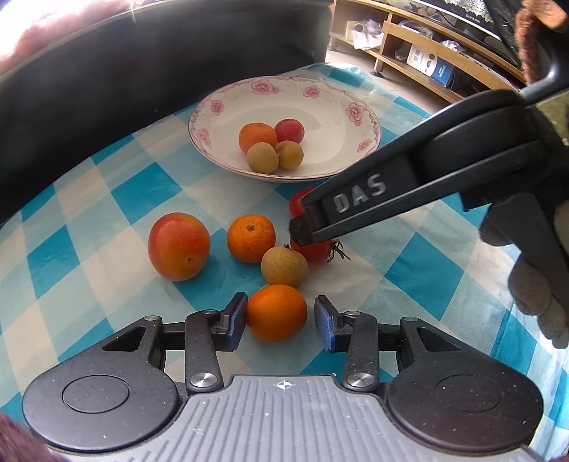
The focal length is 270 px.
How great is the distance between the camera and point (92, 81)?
0.189 meters

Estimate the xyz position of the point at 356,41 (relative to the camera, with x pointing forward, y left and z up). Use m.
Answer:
(1.026, -0.359, 0.993)

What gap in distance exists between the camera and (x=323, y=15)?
0.971 feet

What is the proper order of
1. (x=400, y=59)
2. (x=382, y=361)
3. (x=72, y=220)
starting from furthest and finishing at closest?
(x=400, y=59) → (x=72, y=220) → (x=382, y=361)

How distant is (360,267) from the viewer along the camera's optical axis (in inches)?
7.46

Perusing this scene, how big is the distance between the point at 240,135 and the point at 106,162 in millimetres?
157

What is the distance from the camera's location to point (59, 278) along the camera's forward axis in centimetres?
16.1

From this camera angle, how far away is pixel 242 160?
22.6cm

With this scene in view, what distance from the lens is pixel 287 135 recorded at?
228 millimetres

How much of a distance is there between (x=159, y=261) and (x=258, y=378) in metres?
0.112

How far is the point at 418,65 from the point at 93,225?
4.307ft

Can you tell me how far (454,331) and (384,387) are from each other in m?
0.146

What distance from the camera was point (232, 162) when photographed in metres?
0.218

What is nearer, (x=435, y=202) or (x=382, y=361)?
(x=382, y=361)

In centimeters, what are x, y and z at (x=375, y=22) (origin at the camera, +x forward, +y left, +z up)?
(98.1, -47.4, 113.4)

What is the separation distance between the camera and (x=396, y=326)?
100mm

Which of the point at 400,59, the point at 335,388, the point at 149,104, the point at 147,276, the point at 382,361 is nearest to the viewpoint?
the point at 335,388

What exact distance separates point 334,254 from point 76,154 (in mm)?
298

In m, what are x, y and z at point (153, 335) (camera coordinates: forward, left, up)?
(0.083, 0.047, -0.034)

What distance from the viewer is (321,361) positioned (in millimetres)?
152

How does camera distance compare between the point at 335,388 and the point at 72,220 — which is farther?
the point at 72,220

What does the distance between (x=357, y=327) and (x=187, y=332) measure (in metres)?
0.063

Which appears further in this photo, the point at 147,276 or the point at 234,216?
the point at 234,216
